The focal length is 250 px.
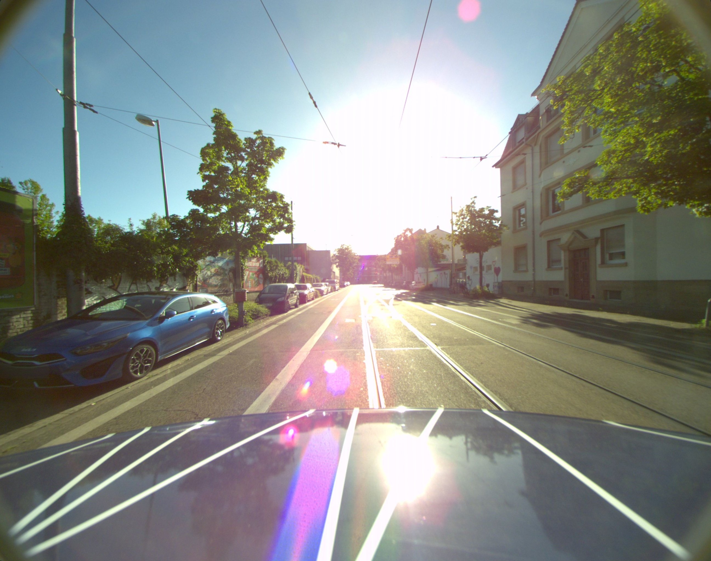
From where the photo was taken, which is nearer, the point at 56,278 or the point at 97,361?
the point at 97,361

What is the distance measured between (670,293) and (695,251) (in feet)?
5.60

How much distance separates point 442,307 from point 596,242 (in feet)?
26.1

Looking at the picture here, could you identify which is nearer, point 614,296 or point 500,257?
point 614,296

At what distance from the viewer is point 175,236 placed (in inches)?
356

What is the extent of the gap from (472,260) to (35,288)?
29.2m

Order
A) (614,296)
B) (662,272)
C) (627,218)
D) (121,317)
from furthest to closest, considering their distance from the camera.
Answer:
(614,296)
(627,218)
(662,272)
(121,317)

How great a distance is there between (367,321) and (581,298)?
12357 millimetres

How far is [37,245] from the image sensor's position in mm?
6052

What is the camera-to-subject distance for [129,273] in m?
8.30

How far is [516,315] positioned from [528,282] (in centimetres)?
790

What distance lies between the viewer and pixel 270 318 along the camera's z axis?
11636 millimetres

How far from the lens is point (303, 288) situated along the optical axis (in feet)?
71.1

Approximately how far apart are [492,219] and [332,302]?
13276 millimetres

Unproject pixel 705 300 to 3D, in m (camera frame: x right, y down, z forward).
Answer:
(12.23, 0.61, 8.77)

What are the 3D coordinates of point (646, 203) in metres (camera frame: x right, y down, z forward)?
(9.30, -2.55, 8.00)

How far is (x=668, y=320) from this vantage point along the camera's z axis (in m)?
8.69

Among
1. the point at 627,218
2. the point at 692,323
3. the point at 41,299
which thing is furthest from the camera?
the point at 627,218

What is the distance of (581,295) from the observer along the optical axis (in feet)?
45.0

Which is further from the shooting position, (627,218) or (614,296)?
(614,296)

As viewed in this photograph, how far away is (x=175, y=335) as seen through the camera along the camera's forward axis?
524 cm

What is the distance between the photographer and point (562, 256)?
14649 millimetres

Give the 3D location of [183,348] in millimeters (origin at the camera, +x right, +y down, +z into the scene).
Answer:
(-3807, 1420, 5465)
